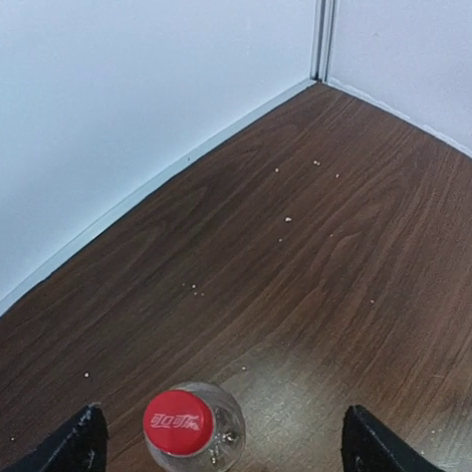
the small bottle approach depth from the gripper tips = 1 inch
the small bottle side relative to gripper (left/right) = Left
